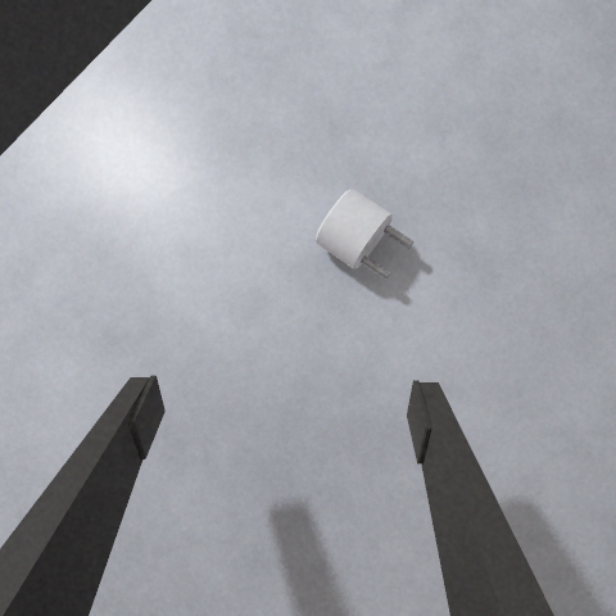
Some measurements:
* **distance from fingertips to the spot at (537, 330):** 13.3 centimeters
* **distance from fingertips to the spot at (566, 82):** 22.3 centimeters
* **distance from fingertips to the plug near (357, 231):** 8.3 centimeters
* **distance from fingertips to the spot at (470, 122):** 17.7 centimeters
